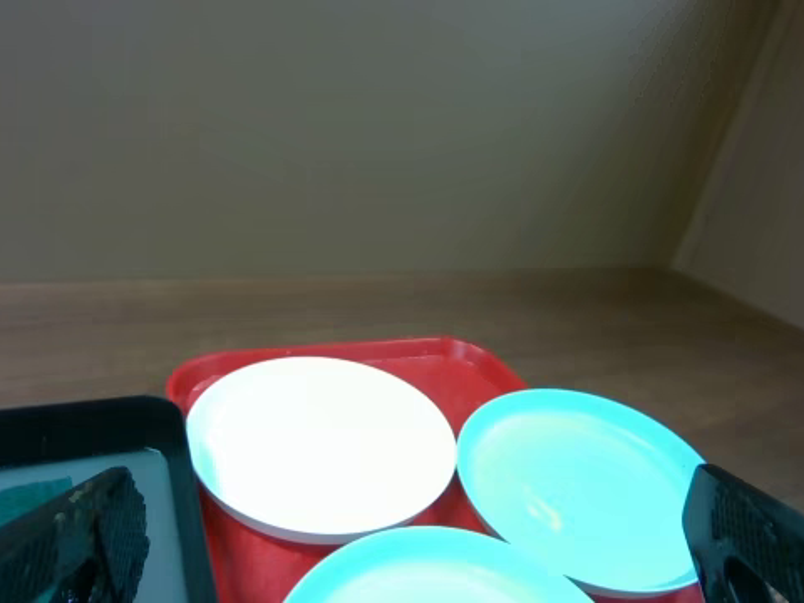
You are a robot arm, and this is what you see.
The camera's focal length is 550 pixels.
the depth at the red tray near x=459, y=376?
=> 522 millimeters.
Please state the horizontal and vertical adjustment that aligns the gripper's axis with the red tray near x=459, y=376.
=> Right: 43 millimeters; down: 221 millimeters.
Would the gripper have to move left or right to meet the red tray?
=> Right.
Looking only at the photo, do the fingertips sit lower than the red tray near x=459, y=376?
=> Yes.
